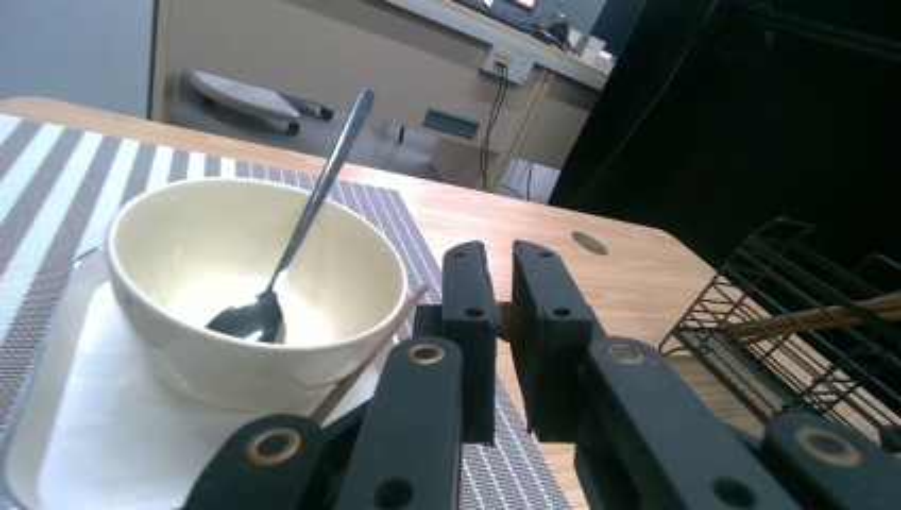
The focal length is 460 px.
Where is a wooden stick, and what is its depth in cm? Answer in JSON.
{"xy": [326, 406], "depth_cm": 22.1}
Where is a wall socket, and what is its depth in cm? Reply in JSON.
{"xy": [498, 56], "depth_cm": 153.8}
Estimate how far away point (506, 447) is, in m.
0.25
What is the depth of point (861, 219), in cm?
112.0
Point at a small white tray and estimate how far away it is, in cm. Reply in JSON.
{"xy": [113, 440], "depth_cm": 17.3}
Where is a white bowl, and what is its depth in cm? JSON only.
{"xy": [198, 234], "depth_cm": 22.2}
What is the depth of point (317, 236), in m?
0.25
